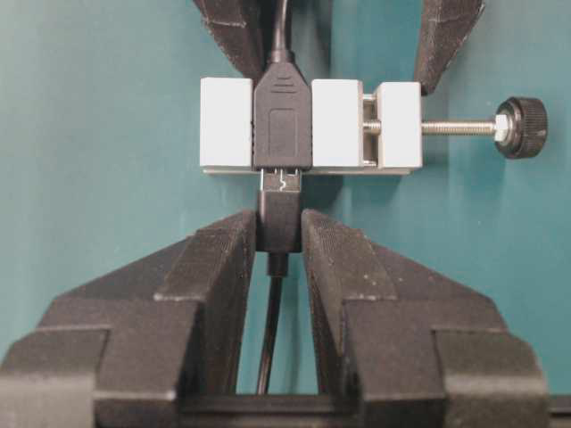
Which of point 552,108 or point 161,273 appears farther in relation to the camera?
point 552,108

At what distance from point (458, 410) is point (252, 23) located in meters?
0.117

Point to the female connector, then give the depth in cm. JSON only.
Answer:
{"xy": [282, 119], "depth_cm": 16.7}

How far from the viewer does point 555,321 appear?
0.184m

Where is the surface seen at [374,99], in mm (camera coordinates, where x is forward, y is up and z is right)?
(168, 36, 26)

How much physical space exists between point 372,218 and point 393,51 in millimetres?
55

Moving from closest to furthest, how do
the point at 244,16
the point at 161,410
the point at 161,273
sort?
the point at 161,410 → the point at 161,273 → the point at 244,16

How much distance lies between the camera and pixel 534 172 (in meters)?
0.189

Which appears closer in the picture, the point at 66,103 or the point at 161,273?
the point at 161,273

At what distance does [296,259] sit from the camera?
18.7cm

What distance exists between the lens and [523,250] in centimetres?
18.6

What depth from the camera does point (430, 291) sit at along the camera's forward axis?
0.091 m

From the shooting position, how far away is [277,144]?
0.166 m

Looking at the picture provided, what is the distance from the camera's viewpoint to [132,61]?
183mm

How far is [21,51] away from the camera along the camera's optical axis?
0.180 m

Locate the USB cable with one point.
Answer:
[278,218]

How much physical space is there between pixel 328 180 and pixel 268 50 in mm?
44

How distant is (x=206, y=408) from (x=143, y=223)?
0.374 feet

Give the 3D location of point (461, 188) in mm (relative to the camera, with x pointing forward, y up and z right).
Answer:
(188, 11, 58)
